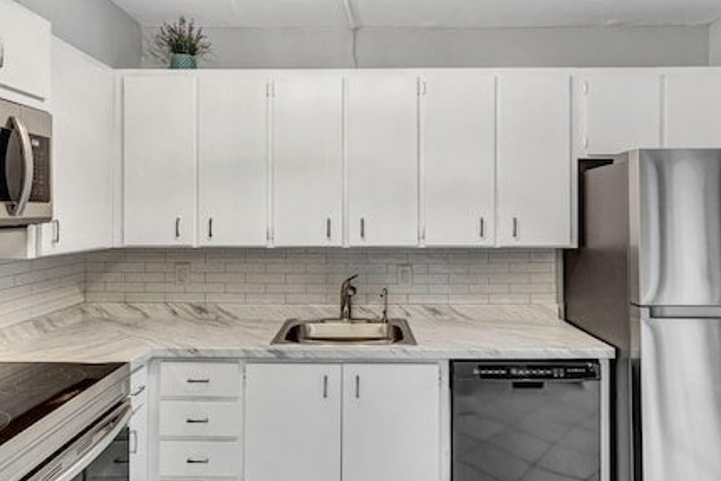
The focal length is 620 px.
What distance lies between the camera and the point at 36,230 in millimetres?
2199

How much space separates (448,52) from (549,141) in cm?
80

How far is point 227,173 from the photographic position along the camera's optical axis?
301 cm

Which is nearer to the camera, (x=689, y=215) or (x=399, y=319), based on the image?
(x=689, y=215)

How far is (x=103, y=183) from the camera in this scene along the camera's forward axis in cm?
285

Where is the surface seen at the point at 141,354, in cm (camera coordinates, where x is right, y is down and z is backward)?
(-89, 46, -255)

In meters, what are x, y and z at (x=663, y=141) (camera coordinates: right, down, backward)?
(1.46, -0.48, -2.99)

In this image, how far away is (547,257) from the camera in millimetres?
3320

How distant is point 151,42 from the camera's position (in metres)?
3.42

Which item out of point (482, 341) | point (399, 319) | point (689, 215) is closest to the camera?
point (689, 215)

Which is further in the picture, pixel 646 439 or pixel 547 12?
pixel 547 12

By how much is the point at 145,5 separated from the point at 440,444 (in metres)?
2.51

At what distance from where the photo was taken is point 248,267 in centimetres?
337

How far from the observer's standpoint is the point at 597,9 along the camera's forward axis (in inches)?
121

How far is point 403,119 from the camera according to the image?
2.99m

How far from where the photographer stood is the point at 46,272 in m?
2.95

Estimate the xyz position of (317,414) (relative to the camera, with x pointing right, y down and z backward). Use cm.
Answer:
(-18, 75, -271)

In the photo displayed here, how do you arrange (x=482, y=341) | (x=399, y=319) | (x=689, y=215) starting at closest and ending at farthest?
1. (x=689, y=215)
2. (x=482, y=341)
3. (x=399, y=319)

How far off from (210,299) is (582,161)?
2.04 metres

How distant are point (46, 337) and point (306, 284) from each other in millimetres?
1259

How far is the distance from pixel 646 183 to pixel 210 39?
2345mm

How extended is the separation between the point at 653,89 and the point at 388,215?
1410 mm
